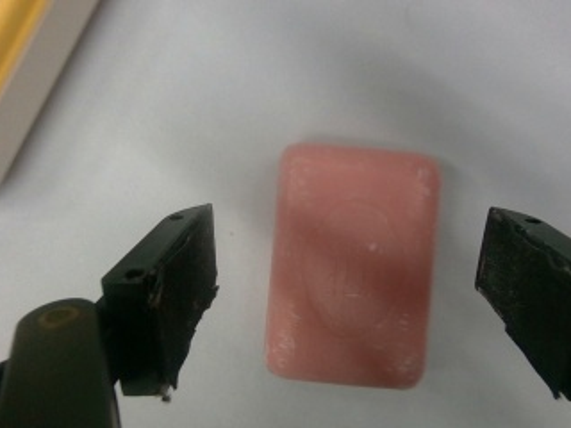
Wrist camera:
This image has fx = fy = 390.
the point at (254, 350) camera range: 153 millimetres
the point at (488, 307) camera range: 144 millimetres
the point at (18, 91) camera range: 134 millimetres
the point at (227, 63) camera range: 152 millimetres
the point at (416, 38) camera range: 145 millimetres
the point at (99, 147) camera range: 157 millimetres
